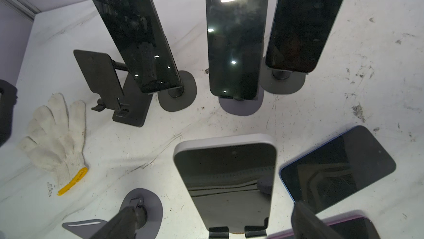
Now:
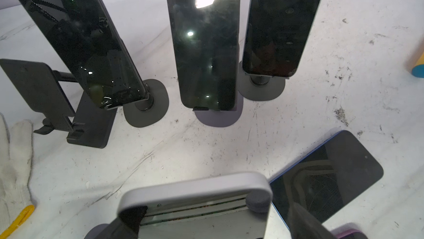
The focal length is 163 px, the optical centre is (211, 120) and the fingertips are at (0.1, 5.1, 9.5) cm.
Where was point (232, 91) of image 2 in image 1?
[255, 82]
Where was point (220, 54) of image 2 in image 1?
[246, 50]
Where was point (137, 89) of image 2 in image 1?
[173, 77]
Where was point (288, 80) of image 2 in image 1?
[308, 76]
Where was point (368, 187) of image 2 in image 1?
[378, 179]
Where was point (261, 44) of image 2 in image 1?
[285, 40]
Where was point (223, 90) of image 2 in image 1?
[246, 81]
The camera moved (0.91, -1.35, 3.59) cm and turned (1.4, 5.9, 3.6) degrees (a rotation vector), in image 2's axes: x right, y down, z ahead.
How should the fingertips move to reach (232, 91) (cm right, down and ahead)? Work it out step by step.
In image 1: (255, 82)
Lens distortion: small
With the camera's turn undone = (255, 82) rotated by (-1.4, -5.9, -3.6) degrees = (235, 85)
Shift in y = 85 - 91 = -6 px, too small to triangulate
Depth ≈ 19.5 cm
Right of the camera ≈ 2.5 cm
Down from the camera ≈ -3.3 cm
From the fingertips = (right, down, depth) - fingertips = (2.5, -3.3, 19.5) - (0.1, 5.1, 9.5) = (2.4, -8.4, 10.0) cm
Between the fingers? no
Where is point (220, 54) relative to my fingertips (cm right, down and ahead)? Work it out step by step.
In image 1: (246, 50)
Lens distortion: small
With the camera's turn undone = (246, 50) rotated by (-1.4, -5.9, -3.6) degrees = (224, 54)
Shift in x = 224 - 220 = 4 px, too small to triangulate
Depth ≈ 17.6 cm
Right of the camera ≈ 1.0 cm
Down from the camera ≈ -6.7 cm
From the fingertips = (right, down, depth) - fingertips = (1.0, -6.7, 17.6) - (0.1, 5.1, 9.5) = (0.9, -11.8, 8.1) cm
Between the fingers? no
